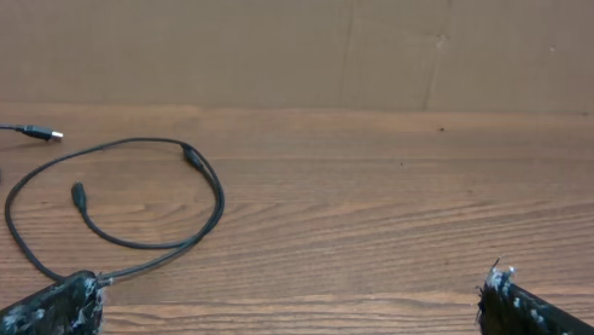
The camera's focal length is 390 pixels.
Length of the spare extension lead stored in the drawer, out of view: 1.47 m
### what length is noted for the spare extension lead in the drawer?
The spare extension lead is noted as 1.47 m long.

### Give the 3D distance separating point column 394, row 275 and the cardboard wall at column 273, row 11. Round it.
Approximately 40 centimeters

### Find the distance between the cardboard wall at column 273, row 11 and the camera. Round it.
Approximately 55 centimeters

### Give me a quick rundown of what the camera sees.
A brown wood-grain surface with a plain tan board or wall behind it. A thin black cable lies loosely curled on the left, with another cable's plug poking in at the left edge. Two dark gripper tips with frayed, silvery wrapping show in the bottom corners.

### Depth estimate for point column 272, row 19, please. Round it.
Approximately 56 centimeters

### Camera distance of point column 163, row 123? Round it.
Approximately 54 centimeters

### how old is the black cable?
Can't tell from the photo.

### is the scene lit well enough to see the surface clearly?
Yes, the light is fairly even and the wood grain is easy to see.

